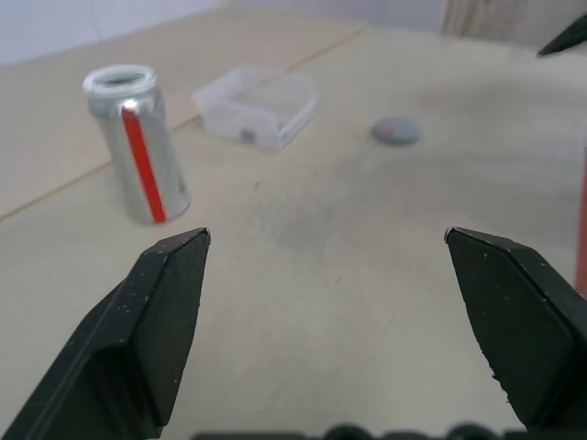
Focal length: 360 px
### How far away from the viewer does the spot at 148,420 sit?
67 millimeters.

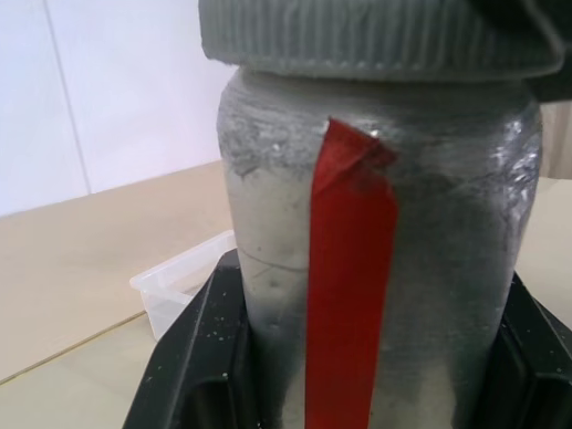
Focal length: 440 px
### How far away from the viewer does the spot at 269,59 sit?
56 millimeters.

